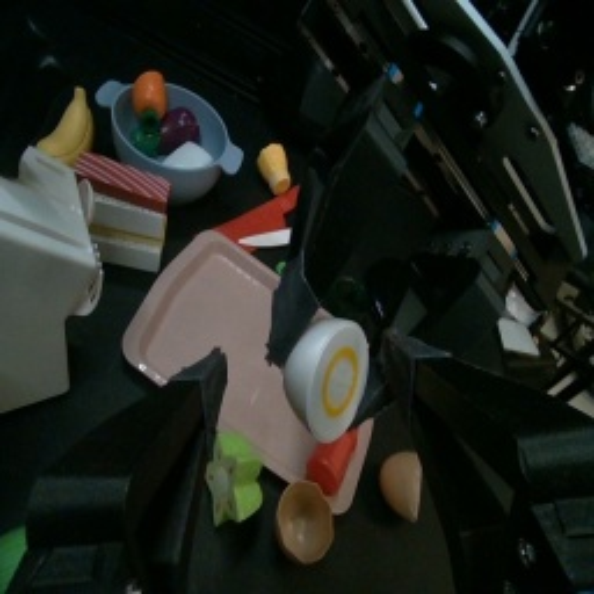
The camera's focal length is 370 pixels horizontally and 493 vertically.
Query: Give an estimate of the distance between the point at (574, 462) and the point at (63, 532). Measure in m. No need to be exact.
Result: ~0.10 metres
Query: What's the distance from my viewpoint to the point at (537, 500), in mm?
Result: ~72 millimetres
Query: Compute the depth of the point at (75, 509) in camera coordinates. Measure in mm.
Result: ~68 millimetres
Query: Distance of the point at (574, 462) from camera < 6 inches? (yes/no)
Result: yes
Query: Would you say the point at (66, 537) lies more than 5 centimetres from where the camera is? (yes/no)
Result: yes
